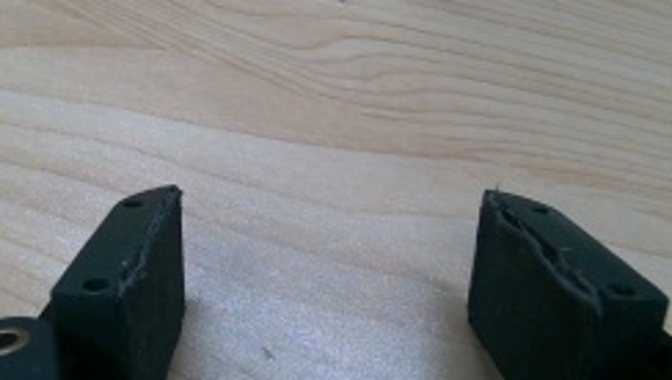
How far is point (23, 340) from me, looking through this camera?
0.061 m

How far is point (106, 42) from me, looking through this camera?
0.148 m

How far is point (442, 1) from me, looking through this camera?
0.168 m

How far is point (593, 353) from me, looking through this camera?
0.069 m

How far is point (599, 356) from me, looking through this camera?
0.069 m

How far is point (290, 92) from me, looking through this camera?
0.141 m

